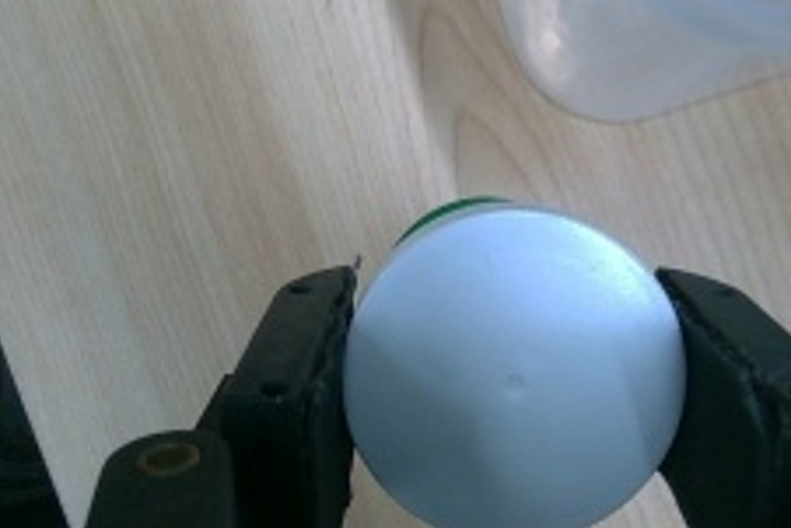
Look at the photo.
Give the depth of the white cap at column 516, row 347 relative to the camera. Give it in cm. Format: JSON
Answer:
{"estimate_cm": 8.5}
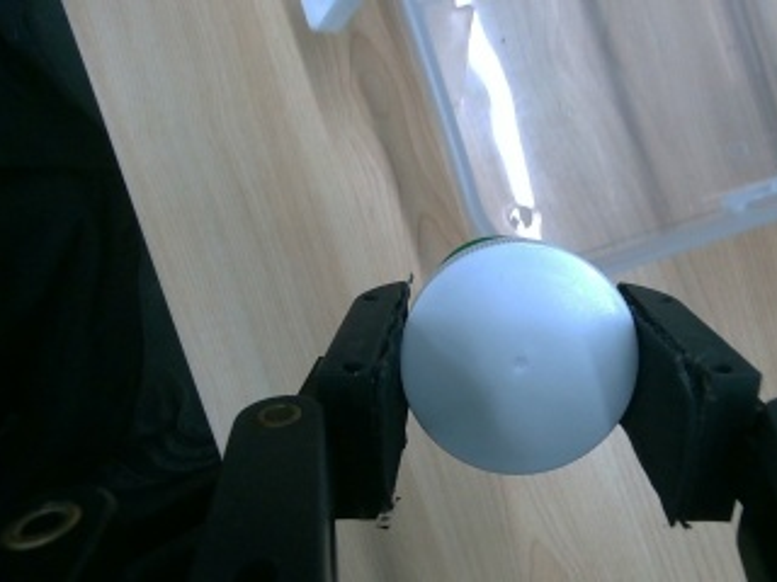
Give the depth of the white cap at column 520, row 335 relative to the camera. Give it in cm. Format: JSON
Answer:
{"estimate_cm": 8.5}
